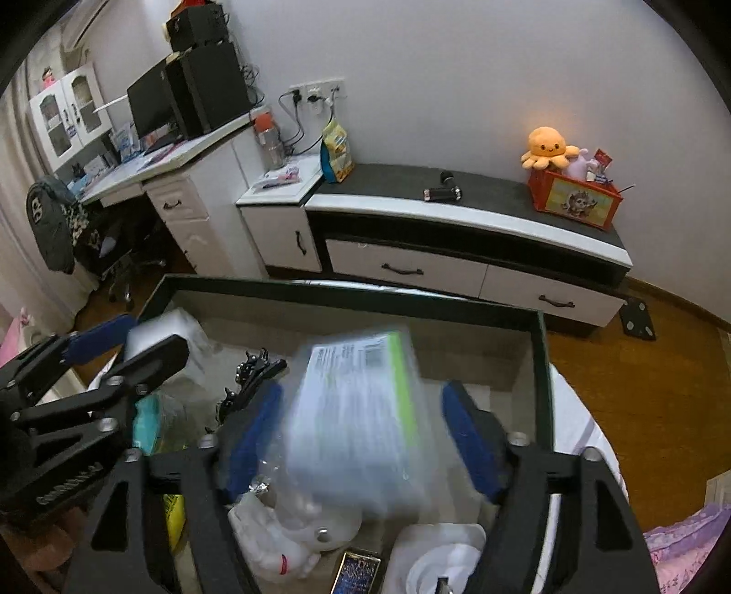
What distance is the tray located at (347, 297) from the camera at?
17.1 centimeters

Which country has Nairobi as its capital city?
Kenya

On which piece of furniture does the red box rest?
The low cabinet with drawers

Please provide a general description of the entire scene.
A black gripper with blue pads holds a blurred white item with a bright green stripe above an open, dark-rimmed bin containing assorted objects. Behind it is a room with a wooden floor, a pale wall, and white and dark furniture, including a low cabinet and a desk with a monitor and black speakers. An orange octopus toy sits in a red box on the low cabinet.

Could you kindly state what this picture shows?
The picture shows a robotic-style gripper holding a white and green item over a bin of miscellaneous objects in a furnished room.

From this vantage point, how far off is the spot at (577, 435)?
13.6 centimeters

